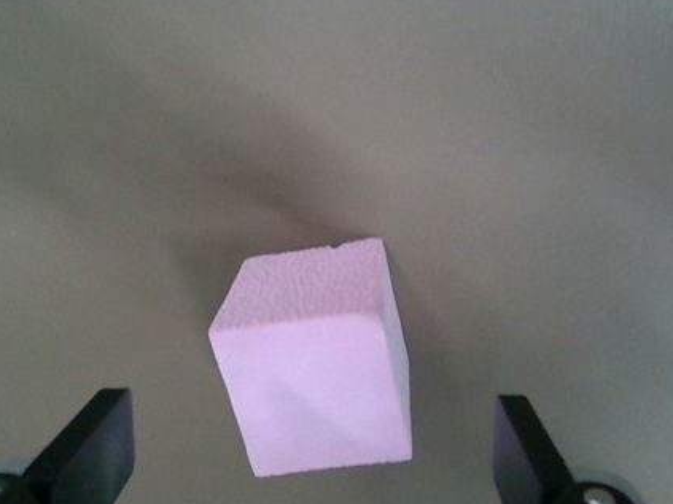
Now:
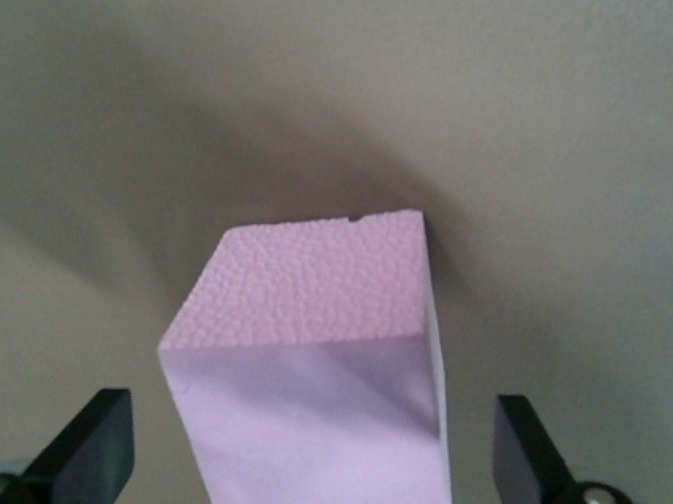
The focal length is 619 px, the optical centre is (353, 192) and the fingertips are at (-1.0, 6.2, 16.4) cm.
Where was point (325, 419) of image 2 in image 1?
[320, 375]
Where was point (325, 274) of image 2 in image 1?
[315, 281]
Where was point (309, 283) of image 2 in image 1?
[305, 287]
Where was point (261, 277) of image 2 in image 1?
[272, 286]
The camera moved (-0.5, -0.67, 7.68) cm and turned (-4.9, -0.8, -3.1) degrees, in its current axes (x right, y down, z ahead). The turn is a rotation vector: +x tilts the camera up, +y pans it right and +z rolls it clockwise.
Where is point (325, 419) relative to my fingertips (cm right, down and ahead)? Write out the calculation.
Match in image 1: (320, 375)
Lens distortion: small
Without the rotation = (320, 375) rotated by (4.9, 0.8, 3.1) degrees = (321, 317)
Shift in y = 317 - 419 = -102 px
Pixels from centre = 317 - 192 = 125 px
Depth = (focal length * move down - pixels from centre * move ahead) / shift = (619 * (-0.67) - 125 * 7.68) / (-102) = (-414.73 - 960) / (-102) = -1374.73 / (-102) = 13.5 cm
Right of the camera = (x - centre x) * depth / focal length = (325 - 353) * 13.5 / 619 = -0.6 cm
Down from the camera = (y - centre y) * depth / focal length = (419 - 192) * 13.5 / 619 = 5.0 cm
From the fingertips = (right, down, depth) - fingertips = (-0.6, 5.0, 13.5) - (-1.0, 6.2, 16.4) = (0.4, -1.2, -2.9) cm
Would closing now pinch that exact spot? maybe
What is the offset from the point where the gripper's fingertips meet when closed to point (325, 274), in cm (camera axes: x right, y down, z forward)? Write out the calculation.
Match in image 1: (315, 281)
Lens distortion: small
Without the rotation = (315, 281) rotated by (4.9, 0.8, 3.1) degrees = (321, 226)
Shift in y = 226 - 274 = -48 px
Pixels from centre = 226 - 192 = 34 px
Depth = (focal length * move down - pixels from centre * move ahead) / shift = (619 * (-0.67) - 34 * 7.68) / (-48) = (-414.73 - 261.12) / (-48) = -675.85 / (-48) = 14.1 cm
Right of the camera = (x - centre x) * depth / focal length = (325 - 353) * 14.1 / 619 = -0.6 cm
Down from the camera = (y - centre y) * depth / focal length = (274 - 192) * 14.1 / 619 = 1.9 cm
From the fingertips = (right, down, depth) - fingertips = (-0.6, 1.9, 14.1) - (-1.0, 6.2, 16.4) = (0.4, -4.3, -2.3) cm
Would closing now pinch that exact spot? no
